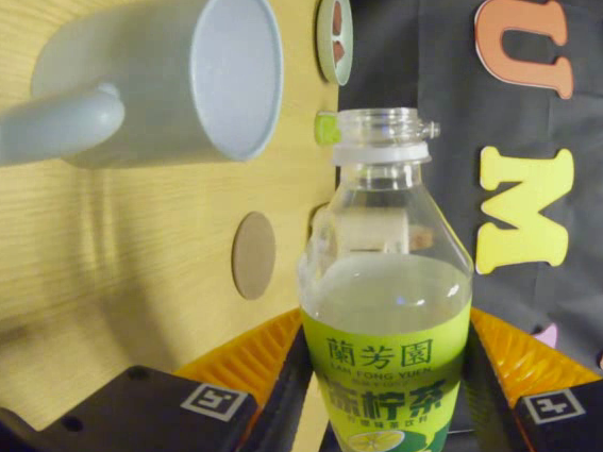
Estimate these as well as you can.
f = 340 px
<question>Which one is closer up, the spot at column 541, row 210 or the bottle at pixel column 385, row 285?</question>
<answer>the bottle at pixel column 385, row 285</answer>
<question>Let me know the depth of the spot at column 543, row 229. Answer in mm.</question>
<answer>738 mm</answer>
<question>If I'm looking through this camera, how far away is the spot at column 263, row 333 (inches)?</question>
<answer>5.1 in</answer>
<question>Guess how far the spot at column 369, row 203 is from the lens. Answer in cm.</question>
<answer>10.7 cm</answer>
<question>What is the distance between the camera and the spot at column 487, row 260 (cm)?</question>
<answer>79.0 cm</answer>
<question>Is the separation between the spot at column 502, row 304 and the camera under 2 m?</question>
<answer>yes</answer>
